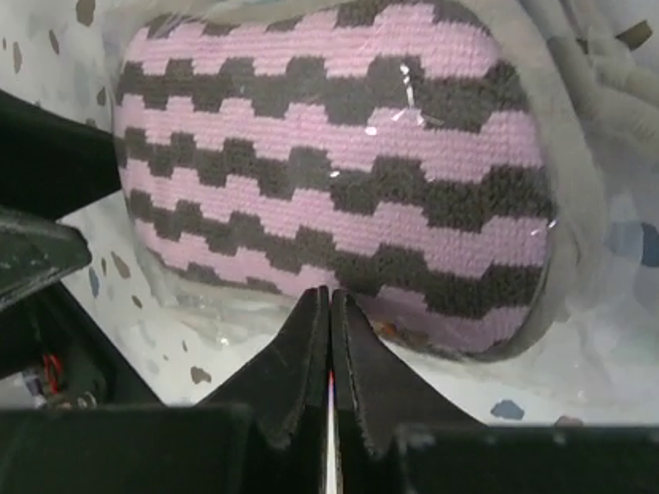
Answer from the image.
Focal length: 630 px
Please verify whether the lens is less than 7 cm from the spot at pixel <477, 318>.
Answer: No.
